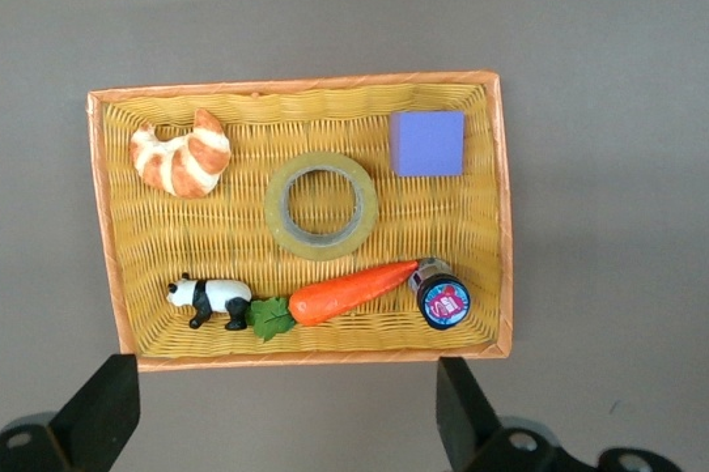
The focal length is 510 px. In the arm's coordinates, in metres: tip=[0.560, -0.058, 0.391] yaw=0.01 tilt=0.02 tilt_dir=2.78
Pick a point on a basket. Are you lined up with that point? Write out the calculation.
Basket: pixel (453, 219)
Going straight down, the gripper lands at: (315, 222)
Gap right in the image: about 0.148 m
Gap up in the image: about 0.003 m
Image right, in the arm's axes = (cos(yaw), sin(yaw)) = (cos(0.01), sin(0.01)) = (1.000, 0.010)
Image up, in the arm's axes = (-sin(yaw), cos(yaw)) = (-0.010, 1.000)
Move = gap right * image right + gap up * image up = 0.148 * (1.000, 0.010) + 0.003 * (-0.010, 1.000) = (0.148, 0.004) m
Target = tip + move = (0.560, -0.058) + (0.148, 0.004) = (0.708, -0.054) m
Length of the move = sqrt(0.148^2 + 0.004^2) = 0.148 m
Lined up (within 0.02 m)? 0.148 >= 0.02, so no
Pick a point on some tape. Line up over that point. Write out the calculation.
Tape: pixel (319, 247)
Going straight down, the gripper lands at: (315, 222)
Gap right in the image: about 0.005 m
Gap up in the image: about -0.018 m
Image right, in the arm's axes = (cos(yaw), sin(yaw)) = (cos(0.01), sin(0.01)) = (1.000, 0.010)
Image up, in the arm's axes = (-sin(yaw), cos(yaw)) = (-0.010, 1.000)
Move = gap right * image right + gap up * image up = 0.005 * (1.000, 0.010) + (-0.018) * (-0.010, 1.000) = (0.005, -0.018) m
Target = tip + move = (0.560, -0.058) + (0.005, -0.018) = (0.565, -0.076) m
Length of the move = sqrt(0.005^2 + (-0.018)^2) = 0.019 m
Lined up before moving (within 0.02 m)? 0.019 < 0.02, so yes
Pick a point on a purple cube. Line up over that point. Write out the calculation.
Purple cube: pixel (427, 137)
Going straight down, the gripper lands at: (315, 222)
Gap right in the image: about 0.108 m
Gap up in the image: about 0.088 m
Image right, in the arm's axes = (cos(yaw), sin(yaw)) = (cos(0.01), sin(0.01)) = (1.000, 0.010)
Image up, in the arm's axes = (-sin(yaw), cos(yaw)) = (-0.010, 1.000)
Move = gap right * image right + gap up * image up = 0.108 * (1.000, 0.010) + 0.088 * (-0.010, 1.000) = (0.107, 0.089) m
Target = tip + move = (0.560, -0.058) + (0.107, 0.089) = (0.667, 0.031) m
Length of the move = sqrt(0.107^2 + 0.089^2) = 0.139 m
Lined up before moving (within 0.02 m)? 0.139 >= 0.02, so no
